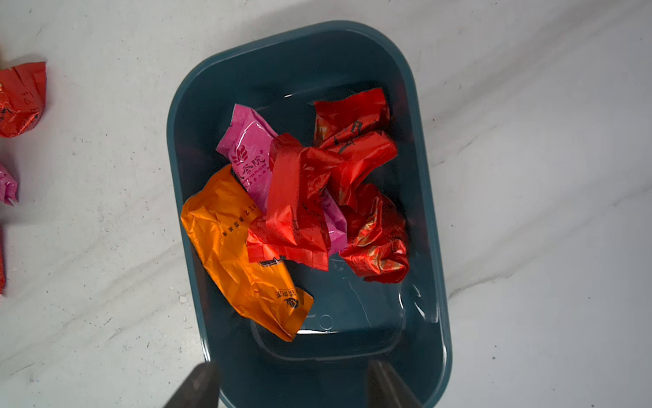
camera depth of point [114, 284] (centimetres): 26.9
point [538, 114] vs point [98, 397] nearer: point [538, 114]
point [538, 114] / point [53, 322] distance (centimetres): 47.3
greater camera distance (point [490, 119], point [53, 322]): point [53, 322]
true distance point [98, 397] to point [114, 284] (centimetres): 11.4
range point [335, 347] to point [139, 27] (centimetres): 31.7
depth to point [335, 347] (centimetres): 25.3
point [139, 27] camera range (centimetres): 25.5
